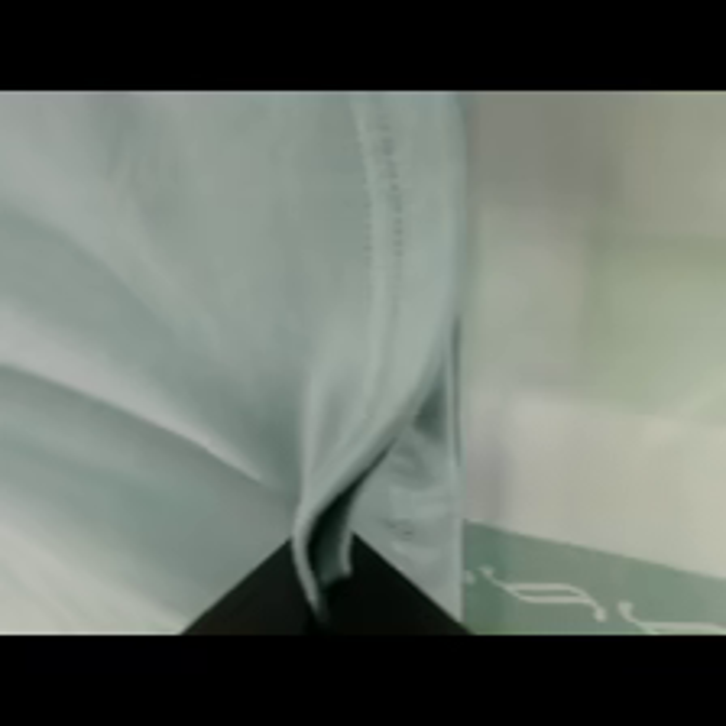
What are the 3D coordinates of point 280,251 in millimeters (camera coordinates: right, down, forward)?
(-9, -39, 191)

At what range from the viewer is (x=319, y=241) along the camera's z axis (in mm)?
185

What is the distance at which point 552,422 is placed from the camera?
0.180 m

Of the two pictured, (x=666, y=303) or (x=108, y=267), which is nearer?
(x=666, y=303)

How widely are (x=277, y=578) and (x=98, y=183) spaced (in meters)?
0.120

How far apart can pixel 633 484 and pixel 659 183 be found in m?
0.072

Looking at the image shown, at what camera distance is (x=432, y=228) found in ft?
0.554

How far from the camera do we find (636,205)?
147 millimetres

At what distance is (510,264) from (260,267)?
66 mm

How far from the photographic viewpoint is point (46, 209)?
21.5cm

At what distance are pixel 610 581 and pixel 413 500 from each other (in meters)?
0.056

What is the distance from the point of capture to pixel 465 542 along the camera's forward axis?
0.214 meters

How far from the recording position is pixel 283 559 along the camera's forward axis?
169mm

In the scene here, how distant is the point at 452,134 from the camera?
15.6 cm

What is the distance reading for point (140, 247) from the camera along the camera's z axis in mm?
211

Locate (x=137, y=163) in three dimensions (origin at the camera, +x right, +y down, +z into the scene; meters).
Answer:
(-0.046, -0.063, 0.195)

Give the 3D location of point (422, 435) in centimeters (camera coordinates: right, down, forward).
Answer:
(2.9, 0.9, 19.9)

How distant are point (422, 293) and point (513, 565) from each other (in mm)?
85

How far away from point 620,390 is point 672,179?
47 millimetres

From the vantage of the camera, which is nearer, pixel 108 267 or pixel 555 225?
pixel 555 225
